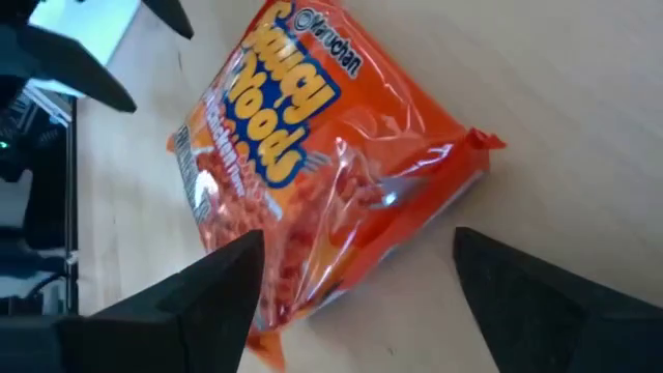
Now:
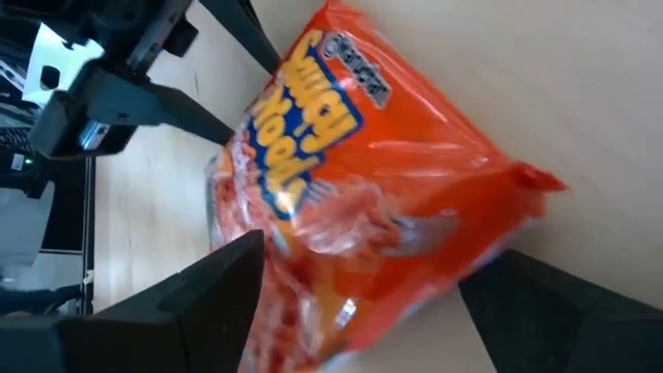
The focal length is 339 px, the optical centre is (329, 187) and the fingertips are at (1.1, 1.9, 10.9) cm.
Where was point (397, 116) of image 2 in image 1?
[368, 85]
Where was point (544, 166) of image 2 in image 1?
[489, 129]
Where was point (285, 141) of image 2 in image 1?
[266, 113]
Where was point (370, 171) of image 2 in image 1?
[352, 138]
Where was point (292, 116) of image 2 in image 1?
[269, 89]
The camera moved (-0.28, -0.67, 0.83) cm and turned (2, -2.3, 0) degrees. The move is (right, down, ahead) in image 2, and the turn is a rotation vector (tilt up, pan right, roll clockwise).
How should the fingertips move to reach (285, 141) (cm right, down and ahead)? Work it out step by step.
Match in image 1: (266, 113)
Lens distortion: small
With the camera's turn undone = (266, 113) rotated by (-2, 2.3, 0) degrees = (280, 126)
Parallax in y = 126 - 141 = -15 px
Pixels from centre = 126 - 187 = -61 px
Depth = (focal length * move down - pixels from centre * move ahead) / parallax = (339 * (-0.67) - (-61) * 0.83) / (-15) = (-227.13 - (-50.63)) / (-15) = -176.5 / (-15) = 11.8 cm
Right of the camera = (x - centre x) * depth / focal length = (285 - 329) * 11.8 / 339 = -1.5 cm
Down from the camera = (y - centre y) * depth / focal length = (141 - 187) * 11.8 / 339 = -1.6 cm
From the fingertips = (right, down, depth) - fingertips = (-1.5, -1.6, 11.8) - (1.1, 1.9, 10.9) = (-2.6, -3.5, 0.9) cm
Is that point where the fingertips would close? no
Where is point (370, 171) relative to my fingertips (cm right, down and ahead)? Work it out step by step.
Match in image 1: (352, 138)
Lens distortion: small
With the camera's turn undone = (352, 138) rotated by (-2, 2.3, 0) degrees = (366, 150)
Parallax in y = 150 - 171 = -21 px
Pixels from centre = 150 - 187 = -37 px
Depth = (focal length * move down - pixels from centre * move ahead) / parallax = (339 * (-0.67) - (-37) * 0.83) / (-21) = (-227.13 - (-30.71)) / (-21) = -196.42 / (-21) = 9.4 cm
Right of the camera = (x - centre x) * depth / focal length = (370 - 329) * 9.4 / 339 = 1.1 cm
Down from the camera = (y - centre y) * depth / focal length = (171 - 187) * 9.4 / 339 = -0.4 cm
From the fingertips = (right, down, depth) - fingertips = (1.1, -0.4, 9.4) - (1.1, 1.9, 10.9) = (0.0, -2.3, -1.5) cm
Is that point where the fingertips would close? no
